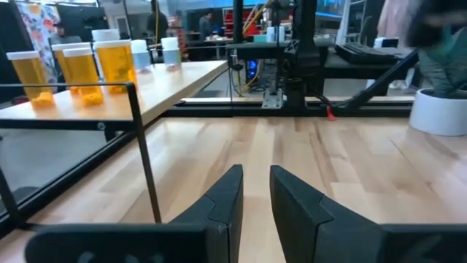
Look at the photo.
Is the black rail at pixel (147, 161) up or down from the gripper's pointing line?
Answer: Down.
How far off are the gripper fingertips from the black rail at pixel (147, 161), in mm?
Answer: 156 mm.
